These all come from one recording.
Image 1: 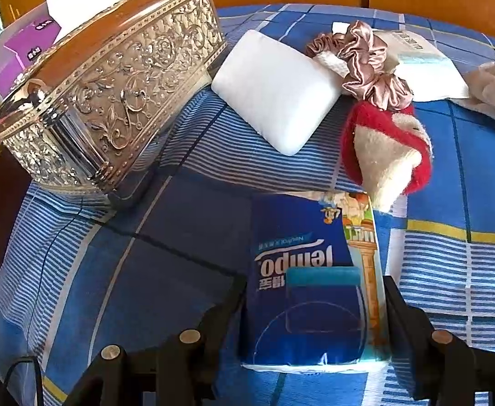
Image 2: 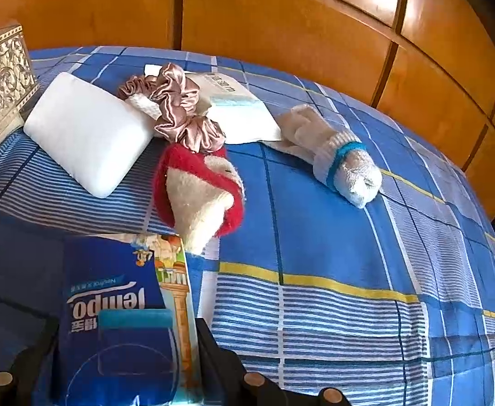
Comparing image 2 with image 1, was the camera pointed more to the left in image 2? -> No.
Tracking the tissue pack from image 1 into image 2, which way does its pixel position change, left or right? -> Left.
